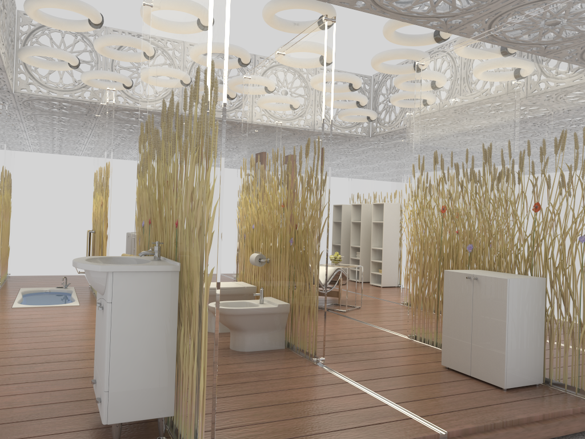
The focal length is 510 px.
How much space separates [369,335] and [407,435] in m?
2.31

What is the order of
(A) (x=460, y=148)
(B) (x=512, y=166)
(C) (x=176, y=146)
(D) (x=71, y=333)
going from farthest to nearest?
(D) (x=71, y=333), (A) (x=460, y=148), (B) (x=512, y=166), (C) (x=176, y=146)

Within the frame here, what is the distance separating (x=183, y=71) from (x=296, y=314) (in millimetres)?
2261

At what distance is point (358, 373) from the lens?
3.56 m

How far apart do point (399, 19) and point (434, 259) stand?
6.81 feet

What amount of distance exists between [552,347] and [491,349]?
0.41 m

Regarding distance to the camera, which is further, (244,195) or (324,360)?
(244,195)

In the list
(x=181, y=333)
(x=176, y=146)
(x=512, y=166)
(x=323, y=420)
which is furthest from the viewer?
(x=512, y=166)

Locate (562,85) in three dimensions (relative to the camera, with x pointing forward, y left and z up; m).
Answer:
(3.38, -1.80, 0.89)

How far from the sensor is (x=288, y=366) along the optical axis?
3.69 meters

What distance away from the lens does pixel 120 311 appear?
7.35 feet

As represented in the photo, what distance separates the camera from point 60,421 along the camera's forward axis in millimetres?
2550

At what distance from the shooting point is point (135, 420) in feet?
7.45

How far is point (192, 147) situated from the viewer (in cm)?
220

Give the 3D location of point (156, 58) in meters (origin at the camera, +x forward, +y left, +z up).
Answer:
(3.08, 0.83, 0.98)

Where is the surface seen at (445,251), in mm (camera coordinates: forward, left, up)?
(4326, -1305, -271)

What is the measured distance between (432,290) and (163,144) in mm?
2752

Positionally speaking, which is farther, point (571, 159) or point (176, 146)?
point (571, 159)

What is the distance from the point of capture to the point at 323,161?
3.82m

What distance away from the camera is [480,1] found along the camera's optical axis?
392 cm

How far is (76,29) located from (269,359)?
4.00m

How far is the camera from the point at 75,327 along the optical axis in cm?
477

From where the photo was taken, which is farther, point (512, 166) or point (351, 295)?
point (351, 295)
